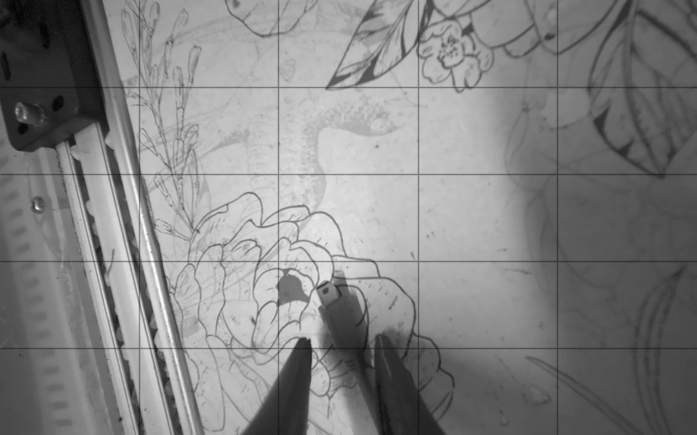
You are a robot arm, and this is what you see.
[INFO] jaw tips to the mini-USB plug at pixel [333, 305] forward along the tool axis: 1cm
